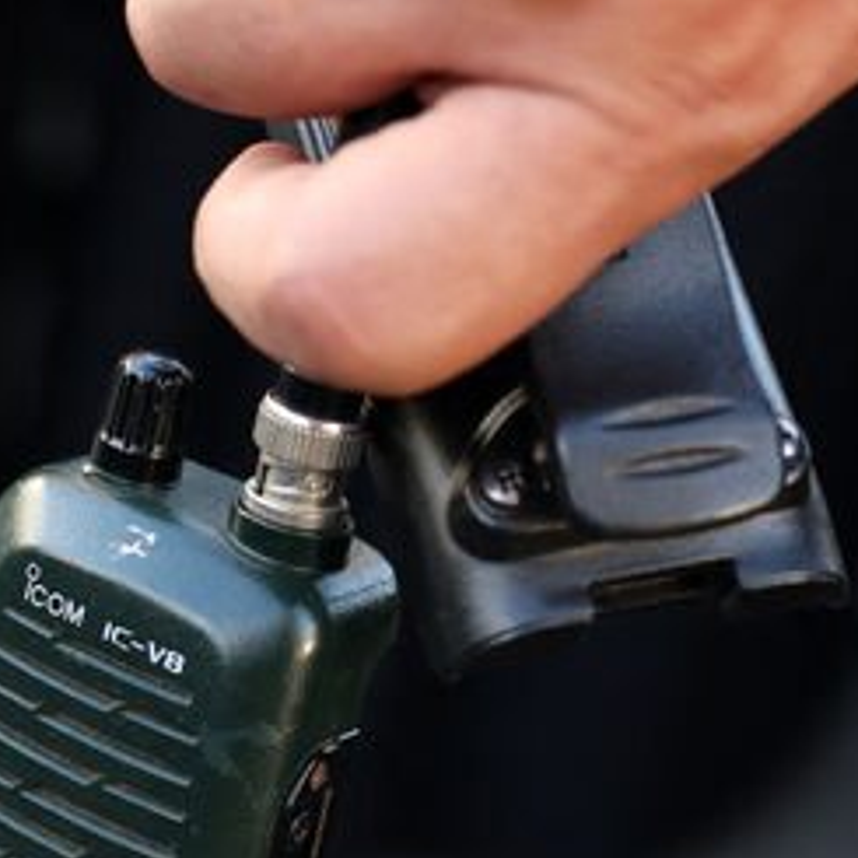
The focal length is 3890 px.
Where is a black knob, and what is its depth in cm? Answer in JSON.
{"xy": [145, 418], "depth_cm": 52.2}
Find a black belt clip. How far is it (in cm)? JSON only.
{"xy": [607, 467], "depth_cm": 45.9}
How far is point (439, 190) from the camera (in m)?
0.41
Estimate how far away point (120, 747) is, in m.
0.51
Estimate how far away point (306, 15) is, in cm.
42.0
